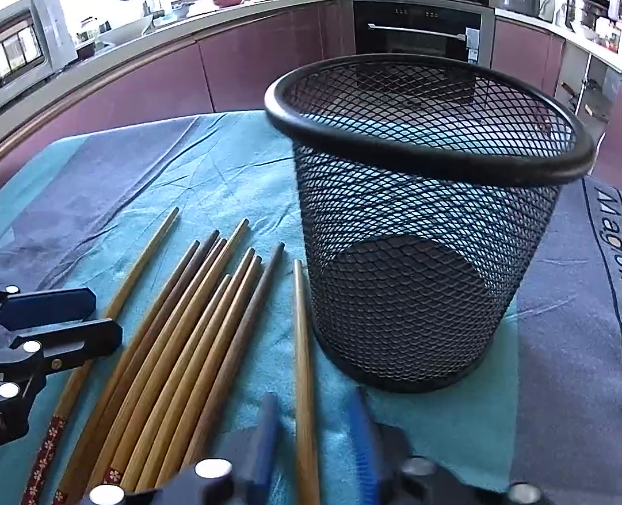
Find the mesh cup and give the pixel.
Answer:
[426,217]

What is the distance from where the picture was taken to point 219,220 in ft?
0.635

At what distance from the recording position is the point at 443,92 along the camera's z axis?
107mm

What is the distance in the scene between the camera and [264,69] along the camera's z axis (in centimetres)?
121.1

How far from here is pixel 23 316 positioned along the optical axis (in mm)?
125

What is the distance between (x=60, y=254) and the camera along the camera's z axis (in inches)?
7.60

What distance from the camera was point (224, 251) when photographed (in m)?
0.168

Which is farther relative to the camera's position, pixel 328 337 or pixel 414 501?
pixel 328 337

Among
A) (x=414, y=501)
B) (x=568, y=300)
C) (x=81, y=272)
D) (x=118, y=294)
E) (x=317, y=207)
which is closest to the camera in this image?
(x=414, y=501)

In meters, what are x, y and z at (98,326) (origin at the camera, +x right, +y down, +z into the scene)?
(-0.089, 0.027, 0.126)

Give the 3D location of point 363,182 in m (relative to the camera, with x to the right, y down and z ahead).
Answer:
(0.010, -0.014, 0.068)

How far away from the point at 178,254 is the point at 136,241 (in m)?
0.036

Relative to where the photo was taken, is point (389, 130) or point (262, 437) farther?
point (389, 130)

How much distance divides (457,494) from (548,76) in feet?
7.117

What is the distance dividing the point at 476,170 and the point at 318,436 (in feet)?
0.311

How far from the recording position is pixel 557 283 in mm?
142

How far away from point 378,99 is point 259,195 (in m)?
0.111

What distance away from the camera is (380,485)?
2.51 inches
